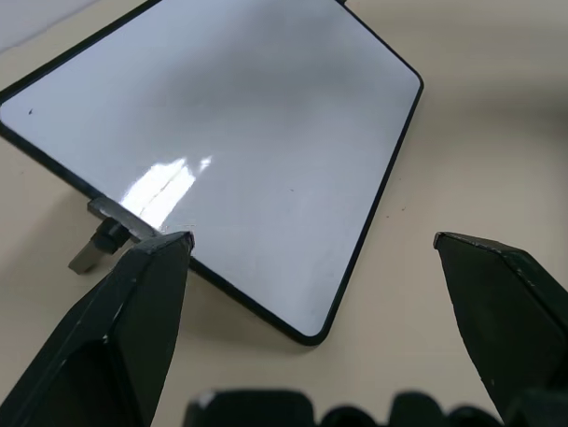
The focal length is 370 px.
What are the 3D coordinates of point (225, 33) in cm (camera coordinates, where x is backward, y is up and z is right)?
(-25.1, 12.4, -4.0)

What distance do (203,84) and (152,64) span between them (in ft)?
0.101

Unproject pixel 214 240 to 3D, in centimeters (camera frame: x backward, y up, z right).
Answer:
(-19.0, -1.4, -3.6)

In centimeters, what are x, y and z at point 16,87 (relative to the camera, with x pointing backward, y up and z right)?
(-17.2, 6.0, -12.7)

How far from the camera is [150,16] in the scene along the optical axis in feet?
0.740

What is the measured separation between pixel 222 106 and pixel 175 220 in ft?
0.268

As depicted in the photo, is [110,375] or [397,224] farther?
[397,224]

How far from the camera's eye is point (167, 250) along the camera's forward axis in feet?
0.274

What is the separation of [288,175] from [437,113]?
0.570ft

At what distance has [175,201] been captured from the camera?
0.618ft

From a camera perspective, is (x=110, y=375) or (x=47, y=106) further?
(x=47, y=106)

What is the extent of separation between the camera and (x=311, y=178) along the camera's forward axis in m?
0.237

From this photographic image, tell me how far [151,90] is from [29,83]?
5.8 centimetres

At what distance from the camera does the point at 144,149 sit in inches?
7.50

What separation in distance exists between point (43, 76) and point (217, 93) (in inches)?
3.60

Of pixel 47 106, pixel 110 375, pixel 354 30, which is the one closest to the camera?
pixel 110 375

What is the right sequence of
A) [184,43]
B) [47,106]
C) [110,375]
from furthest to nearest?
[184,43] → [47,106] → [110,375]

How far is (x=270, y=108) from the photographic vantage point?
244 millimetres

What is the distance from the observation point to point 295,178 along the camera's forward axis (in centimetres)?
23.1

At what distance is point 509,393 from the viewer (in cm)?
7.1

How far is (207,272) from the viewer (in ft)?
0.600

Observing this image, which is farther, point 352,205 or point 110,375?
point 352,205

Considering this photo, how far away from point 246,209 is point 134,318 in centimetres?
14.2
